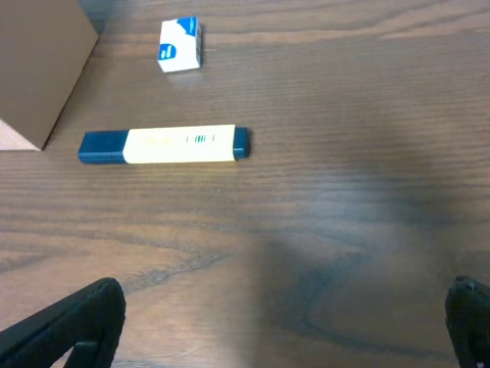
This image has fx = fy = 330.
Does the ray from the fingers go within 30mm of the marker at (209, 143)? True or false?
false
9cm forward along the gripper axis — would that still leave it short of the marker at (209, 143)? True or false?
true
